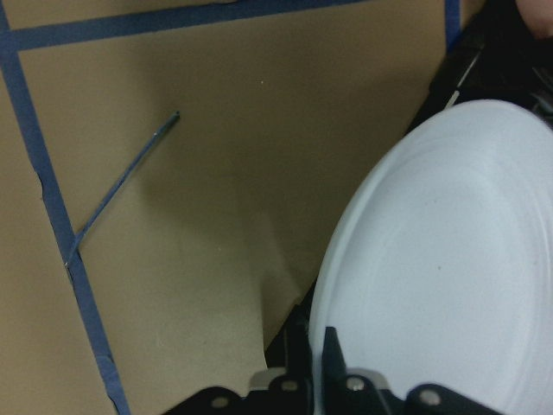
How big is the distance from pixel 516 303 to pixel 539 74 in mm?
127

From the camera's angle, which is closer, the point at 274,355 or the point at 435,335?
the point at 435,335

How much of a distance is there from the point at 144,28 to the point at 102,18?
0.82 inches

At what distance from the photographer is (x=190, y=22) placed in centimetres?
21.3

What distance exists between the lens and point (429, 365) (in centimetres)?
19.7

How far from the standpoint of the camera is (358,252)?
0.563ft

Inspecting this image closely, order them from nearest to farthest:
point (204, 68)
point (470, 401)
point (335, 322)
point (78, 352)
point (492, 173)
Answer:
point (470, 401), point (335, 322), point (492, 173), point (204, 68), point (78, 352)

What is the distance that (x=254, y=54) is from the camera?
0.223 meters

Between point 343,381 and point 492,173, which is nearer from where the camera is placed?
point 343,381

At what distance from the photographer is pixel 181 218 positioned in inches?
9.45

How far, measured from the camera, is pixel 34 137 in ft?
0.701

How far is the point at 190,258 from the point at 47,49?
0.135 m

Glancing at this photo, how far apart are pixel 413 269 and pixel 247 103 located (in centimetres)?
12.6

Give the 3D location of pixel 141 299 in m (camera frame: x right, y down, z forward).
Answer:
(-0.088, 0.057, 0.249)

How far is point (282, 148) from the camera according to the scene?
0.787 feet

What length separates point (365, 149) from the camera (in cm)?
25.0

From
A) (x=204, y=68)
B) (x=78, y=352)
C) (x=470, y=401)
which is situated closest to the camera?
(x=470, y=401)

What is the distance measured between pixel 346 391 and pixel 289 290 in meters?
0.162

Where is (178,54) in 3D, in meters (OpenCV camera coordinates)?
(-0.056, -0.082, 0.216)

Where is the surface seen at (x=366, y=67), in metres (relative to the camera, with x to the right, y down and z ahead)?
(0.049, -0.081, 0.237)

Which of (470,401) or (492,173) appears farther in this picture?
(492,173)

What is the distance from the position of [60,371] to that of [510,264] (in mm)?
272

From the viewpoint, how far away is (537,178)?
0.203 meters
